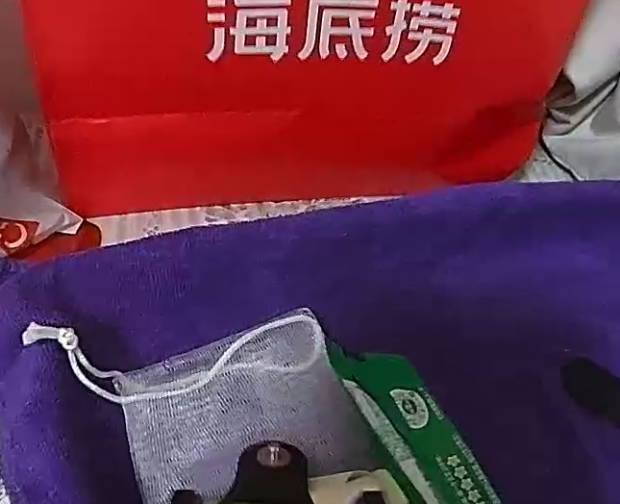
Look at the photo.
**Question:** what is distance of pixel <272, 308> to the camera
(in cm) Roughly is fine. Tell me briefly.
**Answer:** Measured from the camera, pixel <272, 308> is 21 centimetres away.

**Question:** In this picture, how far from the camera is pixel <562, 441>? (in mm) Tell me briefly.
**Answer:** Pixel <562, 441> has a depth from the camera of 203 millimetres.

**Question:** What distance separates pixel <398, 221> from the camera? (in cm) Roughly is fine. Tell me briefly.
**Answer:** Relative to the camera, pixel <398, 221> sits at a depth of 23 centimetres.

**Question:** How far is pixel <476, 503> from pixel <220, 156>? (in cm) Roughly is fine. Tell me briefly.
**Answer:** distance from pixel <476, 503> to pixel <220, 156> is roughly 17 centimetres

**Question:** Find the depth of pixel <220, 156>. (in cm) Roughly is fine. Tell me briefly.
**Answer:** Along the camera's viewing axis, pixel <220, 156> is 25 centimetres out.

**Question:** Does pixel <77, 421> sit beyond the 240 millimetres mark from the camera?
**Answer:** no

